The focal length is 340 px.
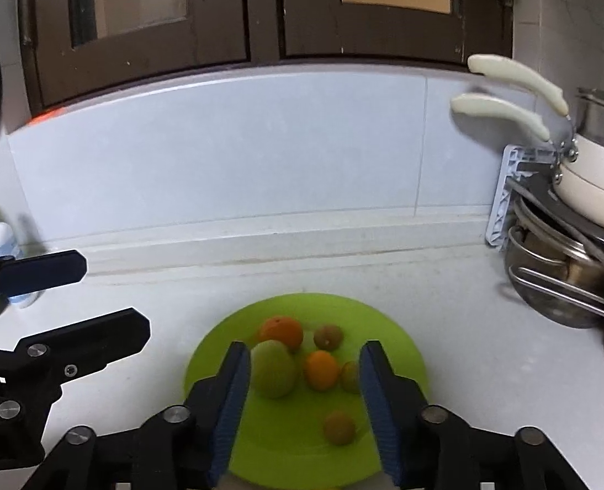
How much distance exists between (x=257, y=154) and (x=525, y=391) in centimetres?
40.7

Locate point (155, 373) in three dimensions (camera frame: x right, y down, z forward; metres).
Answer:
(-0.152, 0.132, 0.310)

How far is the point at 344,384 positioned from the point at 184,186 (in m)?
0.310

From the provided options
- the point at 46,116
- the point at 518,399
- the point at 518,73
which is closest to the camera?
the point at 518,399

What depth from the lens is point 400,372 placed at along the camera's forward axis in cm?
28.6

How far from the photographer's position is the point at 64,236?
0.437m

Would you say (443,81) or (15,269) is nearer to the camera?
(15,269)

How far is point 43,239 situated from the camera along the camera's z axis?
43.6cm

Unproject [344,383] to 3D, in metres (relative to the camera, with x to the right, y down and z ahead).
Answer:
(0.037, 0.122, 0.280)

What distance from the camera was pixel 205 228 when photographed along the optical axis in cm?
45.3

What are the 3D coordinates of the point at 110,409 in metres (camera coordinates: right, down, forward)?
(-0.190, 0.160, 0.267)

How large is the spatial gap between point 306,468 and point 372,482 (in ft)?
0.176

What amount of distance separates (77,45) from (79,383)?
0.461 meters

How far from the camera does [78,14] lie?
0.332 meters

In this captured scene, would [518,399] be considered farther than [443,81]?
No

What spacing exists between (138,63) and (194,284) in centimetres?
32.1

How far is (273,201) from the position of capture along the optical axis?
444 millimetres

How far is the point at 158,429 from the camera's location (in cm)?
6.9

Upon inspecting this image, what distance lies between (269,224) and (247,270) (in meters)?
0.069

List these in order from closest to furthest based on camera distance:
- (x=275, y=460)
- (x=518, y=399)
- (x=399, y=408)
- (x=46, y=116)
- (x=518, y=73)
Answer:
(x=399, y=408) < (x=275, y=460) < (x=518, y=399) < (x=518, y=73) < (x=46, y=116)

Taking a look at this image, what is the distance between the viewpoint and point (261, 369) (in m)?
0.266

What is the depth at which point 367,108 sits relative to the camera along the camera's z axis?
0.386 meters
